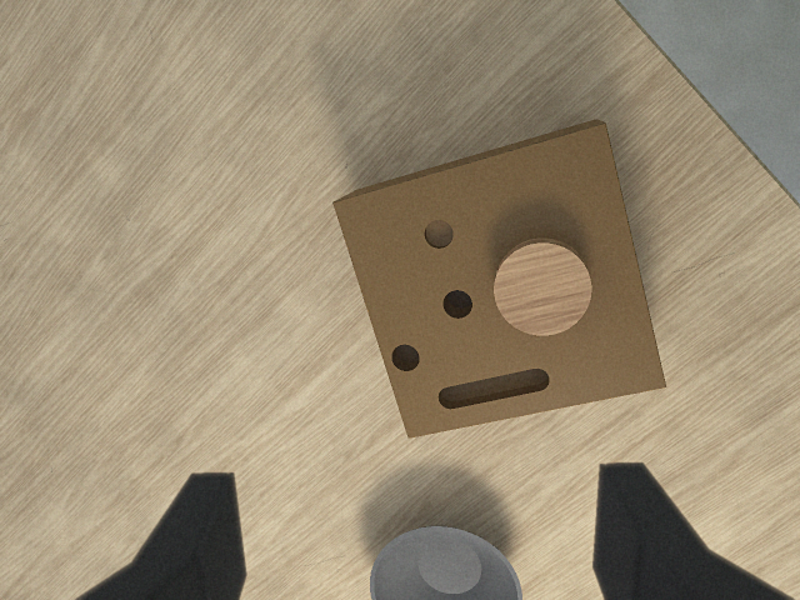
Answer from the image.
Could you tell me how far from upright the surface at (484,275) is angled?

90 deg.

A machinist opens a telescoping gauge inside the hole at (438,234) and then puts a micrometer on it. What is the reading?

1.6 centimetres.

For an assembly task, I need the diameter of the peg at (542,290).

5.1 centimetres.

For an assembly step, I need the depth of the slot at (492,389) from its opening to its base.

1.1 centimetres.

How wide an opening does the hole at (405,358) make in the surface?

1.7 centimetres.

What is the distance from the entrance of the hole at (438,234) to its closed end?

0.6 centimetres.

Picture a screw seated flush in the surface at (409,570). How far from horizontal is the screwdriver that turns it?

48 deg.

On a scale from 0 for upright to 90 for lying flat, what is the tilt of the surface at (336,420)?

90 deg.

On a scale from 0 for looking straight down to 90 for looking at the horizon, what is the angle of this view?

19 deg.

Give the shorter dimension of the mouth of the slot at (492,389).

1.4 centimetres.

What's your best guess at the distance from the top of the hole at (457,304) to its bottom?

2.1 centimetres.

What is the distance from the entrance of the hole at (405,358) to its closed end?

1.5 centimetres.

